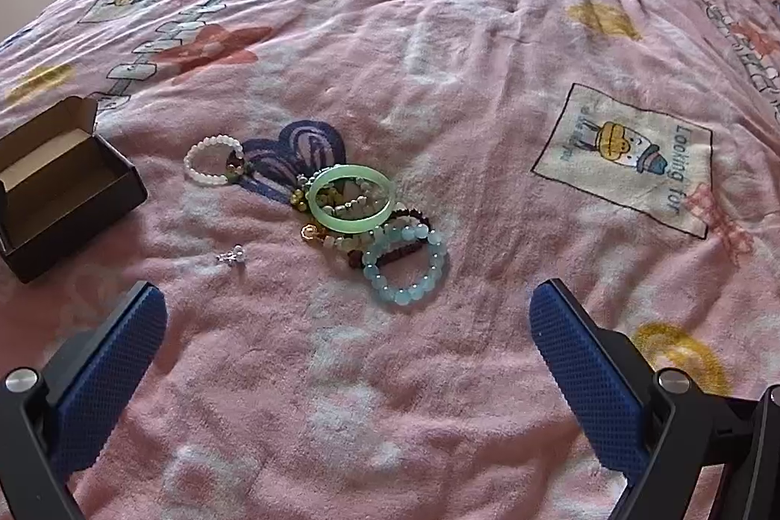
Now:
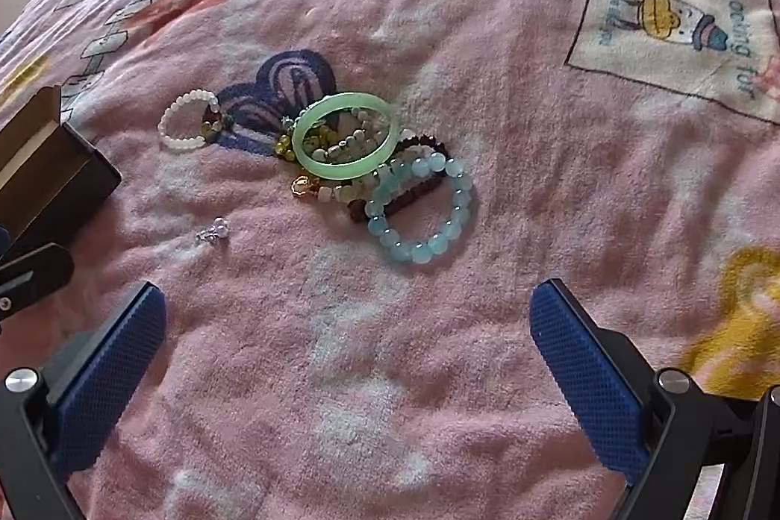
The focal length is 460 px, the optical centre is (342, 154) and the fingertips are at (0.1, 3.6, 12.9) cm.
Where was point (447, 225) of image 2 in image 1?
[424, 279]
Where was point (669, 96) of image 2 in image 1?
[608, 205]
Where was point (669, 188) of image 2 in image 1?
[597, 273]
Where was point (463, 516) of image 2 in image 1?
[423, 493]
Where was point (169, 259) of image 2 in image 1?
[188, 272]
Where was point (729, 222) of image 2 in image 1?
[642, 303]
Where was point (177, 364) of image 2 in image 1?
[189, 358]
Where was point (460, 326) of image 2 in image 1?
[428, 353]
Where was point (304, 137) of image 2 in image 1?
[317, 194]
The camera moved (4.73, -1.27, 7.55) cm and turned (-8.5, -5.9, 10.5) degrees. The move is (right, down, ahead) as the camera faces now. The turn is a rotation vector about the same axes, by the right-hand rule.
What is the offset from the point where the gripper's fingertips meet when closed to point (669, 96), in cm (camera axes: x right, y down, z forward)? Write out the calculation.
Match in image 1: (608, 205)
Lens distortion: too large to triangulate
Depth by eye ≈ 24.7 cm
Right of the camera ≈ 21.7 cm
Down from the camera ≈ -3.9 cm
Offset = (right, down, depth) − fingertips = (21.7, -3.9, 24.7) − (0.1, 3.6, 12.9) = (21.6, -7.5, 11.8) cm
Would closing now pinch that exact spot? no
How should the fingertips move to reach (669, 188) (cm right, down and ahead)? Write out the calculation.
Match in image 1: (597, 273)
Lens distortion: too large to triangulate
Depth by eye ≈ 21.5 cm
Right of the camera ≈ 18.8 cm
Down from the camera ≈ 1.9 cm
Offset = (right, down, depth) − fingertips = (18.8, 1.9, 21.5) − (0.1, 3.6, 12.9) = (18.7, -1.7, 8.6) cm
Would closing now pinch that exact spot? no
